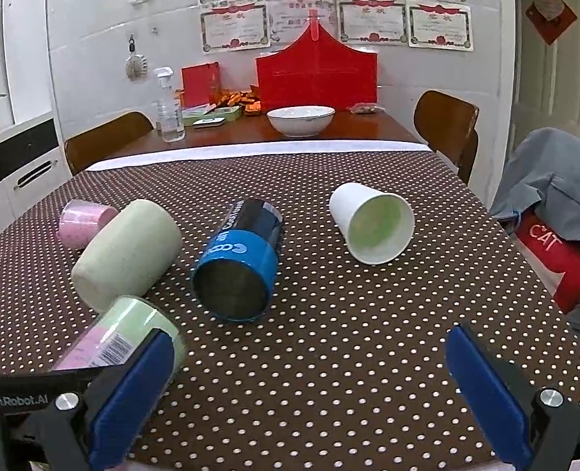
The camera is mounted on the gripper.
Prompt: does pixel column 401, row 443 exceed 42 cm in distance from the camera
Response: No.

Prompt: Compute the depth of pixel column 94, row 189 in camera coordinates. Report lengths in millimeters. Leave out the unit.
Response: 607

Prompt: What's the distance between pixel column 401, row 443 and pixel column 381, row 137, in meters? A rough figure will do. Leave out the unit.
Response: 0.72

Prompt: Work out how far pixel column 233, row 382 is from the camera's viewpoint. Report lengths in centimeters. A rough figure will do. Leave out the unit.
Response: 22

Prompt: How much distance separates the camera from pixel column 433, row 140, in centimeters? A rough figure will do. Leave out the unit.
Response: 98

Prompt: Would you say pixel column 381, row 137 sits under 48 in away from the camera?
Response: Yes.

